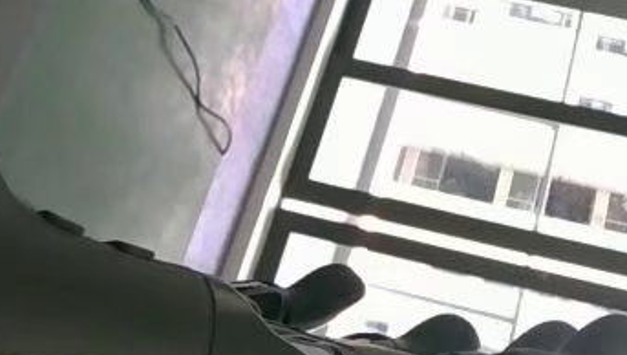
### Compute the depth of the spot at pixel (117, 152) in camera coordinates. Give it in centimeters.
It's about 72.8 cm away.

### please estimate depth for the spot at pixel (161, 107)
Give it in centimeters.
The camera is 78.0 cm from the spot at pixel (161, 107).

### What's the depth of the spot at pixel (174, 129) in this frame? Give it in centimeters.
Depth: 81.9 cm.

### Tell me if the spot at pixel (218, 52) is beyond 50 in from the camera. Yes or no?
No

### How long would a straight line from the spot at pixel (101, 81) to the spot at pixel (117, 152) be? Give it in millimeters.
I get 78 mm.

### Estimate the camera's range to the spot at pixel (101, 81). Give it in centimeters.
67.4 cm from the camera.

